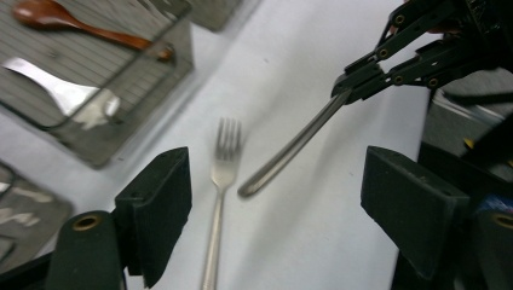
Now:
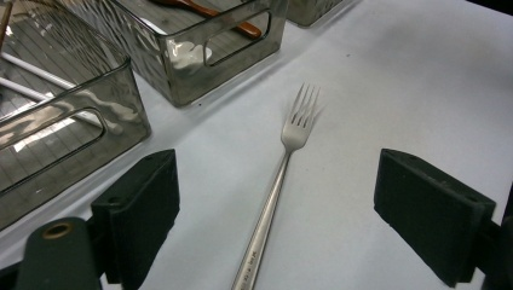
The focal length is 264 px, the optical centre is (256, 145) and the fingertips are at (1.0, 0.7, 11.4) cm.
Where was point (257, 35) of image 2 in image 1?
[167, 58]
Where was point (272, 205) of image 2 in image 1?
[215, 253]
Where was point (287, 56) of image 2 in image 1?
[203, 74]
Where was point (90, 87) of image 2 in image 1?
out of view
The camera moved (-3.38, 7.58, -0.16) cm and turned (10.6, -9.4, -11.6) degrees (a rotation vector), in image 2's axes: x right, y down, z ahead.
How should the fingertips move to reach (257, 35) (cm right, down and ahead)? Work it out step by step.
In image 1: (167, 58)
Lens distortion: small
Corrected for the turn = (167, 58) rotated by (-10.6, 9.4, 11.6) degrees = (229, 101)
Parallax in y = 101 - 35 = 66 px
Pixels from centre = 101 - 145 = -44 px
Depth = (focal length × move down - pixels from centre × move ahead) / parallax = (264 × 7.58 - (-44) × (-0.16)) / 66 = (2001.12 - 7.04) / 66 = 1994.08 / 66 = 30.2 cm
Right of the camera = (x - centre x) × depth / focal length = (257 - 256) × 30.2 / 264 = 0.1 cm
Down from the camera = (y - centre y) × depth / focal length = (35 - 145) × 30.2 / 264 = -12.6 cm
Offset = (right, down, depth) - fingertips = (0.1, -12.6, 30.2) - (1.0, 0.7, 11.4) = (-0.9, -13.3, 18.8) cm
Between the fingers? no
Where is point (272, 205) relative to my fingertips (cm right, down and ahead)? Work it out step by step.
In image 1: (215, 253)
Lens distortion: small
Corrected for the turn = (215, 253) rotated by (-10.6, 9.4, 11.6) degrees = (229, 305)
Parallax in y = 305 - 205 = 100 px
Pixels from centre = 305 - 145 = 160 px
Depth = (focal length × move down - pixels from centre × move ahead) / parallax = (264 × 7.58 - 160 × (-0.16)) / 100 = (2001.12 - (-25.6)) / 100 = 2026.72 / 100 = 20.3 cm
Right of the camera = (x - centre x) × depth / focal length = (272 - 256) × 20.3 / 264 = 1.2 cm
Down from the camera = (y - centre y) × depth / focal length = (205 - 145) × 20.3 / 264 = 4.6 cm
Offset = (right, down, depth) - fingertips = (1.2, 4.6, 20.3) - (1.0, 0.7, 11.4) = (0.2, 3.9, 8.9) cm
Between the fingers? no
